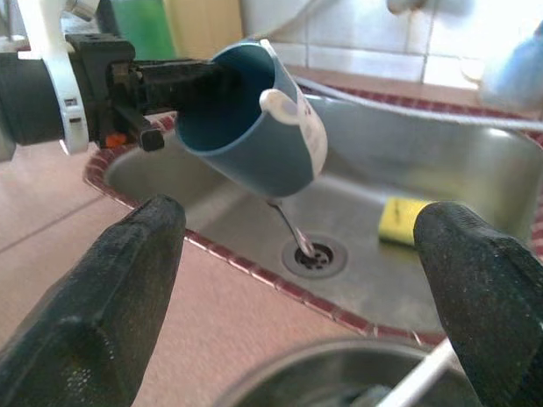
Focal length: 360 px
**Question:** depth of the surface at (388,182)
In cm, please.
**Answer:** Approx. 50.4 cm.

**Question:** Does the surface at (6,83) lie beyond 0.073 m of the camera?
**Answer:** Yes.

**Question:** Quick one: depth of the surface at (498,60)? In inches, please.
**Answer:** Approx. 14.9 in.

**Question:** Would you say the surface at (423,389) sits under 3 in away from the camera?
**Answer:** No.

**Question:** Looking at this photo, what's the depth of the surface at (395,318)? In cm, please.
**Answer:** Approx. 37.2 cm.

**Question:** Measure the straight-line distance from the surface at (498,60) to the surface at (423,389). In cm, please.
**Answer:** Approx. 37.9 cm.

